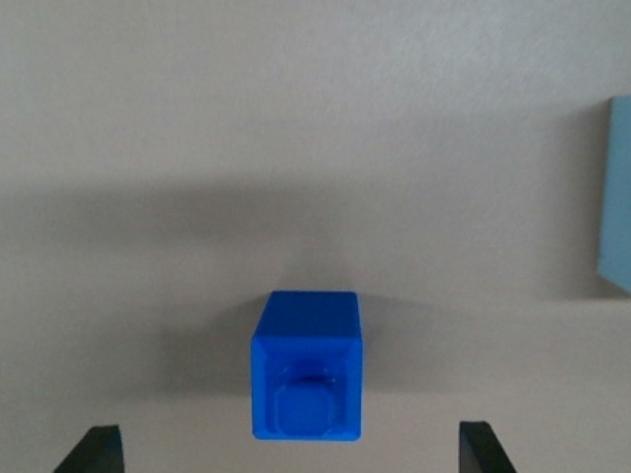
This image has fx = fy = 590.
Is distance camera to the spot at pixel (534,367) smaller than 20cm?
1: No 2: Yes
1
Please give distance of the spot at pixel (317,303) from the spot at pixel (332,144).
1: 8cm 2: 4cm 3: 16cm
1
How much distance separates the camera from the spot at pixel (352,155)?
1: 17cm 2: 10cm 3: 29cm 4: 49cm
3
Depth to the spot at pixel (379,252), please.
1: 60cm 2: 30cm
2
Checking: how far is the spot at pixel (249,369) from my camera right now?
1: 18cm 2: 31cm
2
Guess how far the spot at pixel (317,303) is from the lens.
1: 28cm 2: 17cm
1
How far from the spot at pixel (352,155) is the spot at pixel (379,252)?
1: 5cm 2: 10cm
1
Depth to the spot at pixel (237,258), please.
1: 50cm 2: 30cm
2
